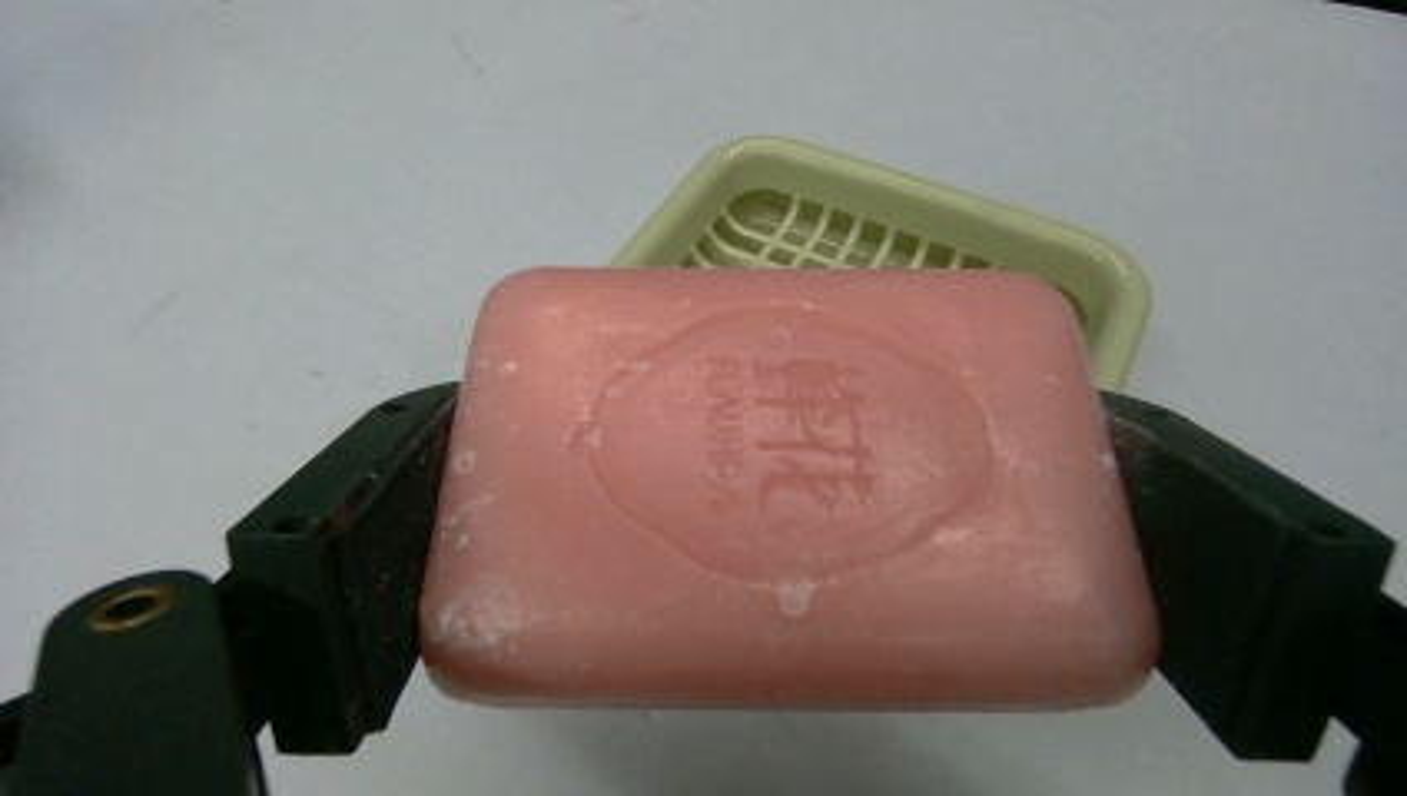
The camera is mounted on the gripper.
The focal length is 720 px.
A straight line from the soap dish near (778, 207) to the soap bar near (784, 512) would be sixteen centimetres long.
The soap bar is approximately five centimetres in width.
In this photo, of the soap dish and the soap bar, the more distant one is the soap dish.
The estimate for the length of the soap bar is seven centimetres.
